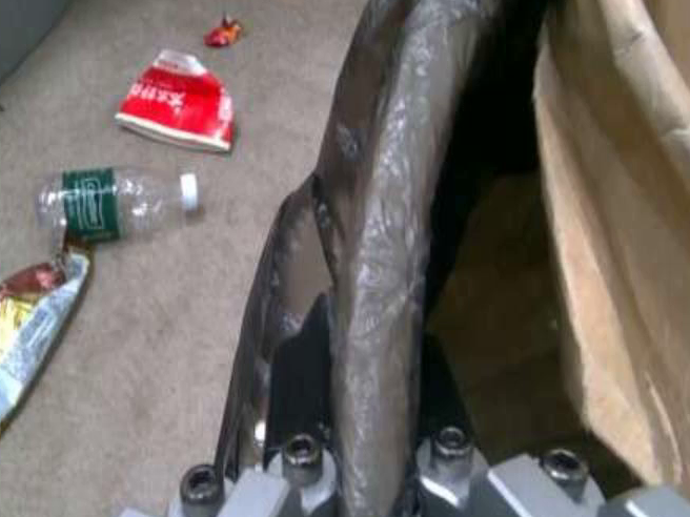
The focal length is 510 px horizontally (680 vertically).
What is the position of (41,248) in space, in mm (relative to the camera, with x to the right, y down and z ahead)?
(-352, -10, 576)

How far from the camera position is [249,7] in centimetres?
101.8

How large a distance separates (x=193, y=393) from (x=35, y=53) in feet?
1.956

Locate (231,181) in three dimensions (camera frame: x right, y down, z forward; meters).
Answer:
(-0.151, -0.078, 0.691)

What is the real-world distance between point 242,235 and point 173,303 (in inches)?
4.47

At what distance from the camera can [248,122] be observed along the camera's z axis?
781 millimetres

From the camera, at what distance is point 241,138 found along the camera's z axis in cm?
75.2

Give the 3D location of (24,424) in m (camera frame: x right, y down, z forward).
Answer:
(-0.294, 0.114, 0.446)

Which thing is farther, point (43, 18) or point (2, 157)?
point (43, 18)

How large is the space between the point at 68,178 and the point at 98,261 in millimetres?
75

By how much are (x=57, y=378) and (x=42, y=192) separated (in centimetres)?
16.6

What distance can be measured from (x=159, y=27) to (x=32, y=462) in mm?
669

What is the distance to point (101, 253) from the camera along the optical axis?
1.902 ft

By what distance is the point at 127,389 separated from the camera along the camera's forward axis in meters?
0.482

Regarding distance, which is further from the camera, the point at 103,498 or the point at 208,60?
the point at 208,60

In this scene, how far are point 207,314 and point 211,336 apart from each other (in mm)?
23

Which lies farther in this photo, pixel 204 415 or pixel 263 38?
pixel 263 38

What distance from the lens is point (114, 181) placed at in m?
0.589

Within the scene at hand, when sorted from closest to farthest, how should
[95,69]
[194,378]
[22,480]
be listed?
[22,480] < [194,378] < [95,69]

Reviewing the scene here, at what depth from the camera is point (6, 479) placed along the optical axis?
41.2 centimetres

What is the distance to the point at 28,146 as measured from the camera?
678 millimetres

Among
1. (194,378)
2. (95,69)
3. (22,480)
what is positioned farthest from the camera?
(95,69)

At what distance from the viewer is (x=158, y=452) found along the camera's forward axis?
44.9cm
